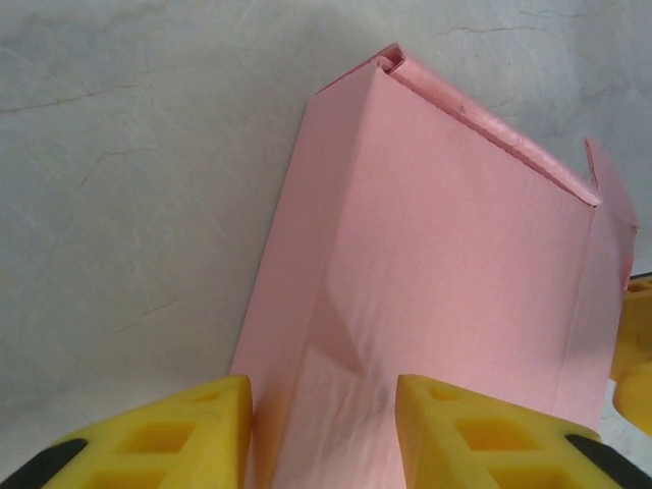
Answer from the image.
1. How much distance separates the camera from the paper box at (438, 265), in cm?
Approx. 10.4 cm
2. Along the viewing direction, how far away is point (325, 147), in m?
Approx. 0.103 m
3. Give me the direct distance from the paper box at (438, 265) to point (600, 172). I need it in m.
Approx. 0.171 m
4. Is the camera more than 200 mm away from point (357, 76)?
No
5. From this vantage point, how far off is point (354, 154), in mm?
Approx. 91 mm
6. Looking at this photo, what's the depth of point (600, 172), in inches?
Approx. 8.5 in
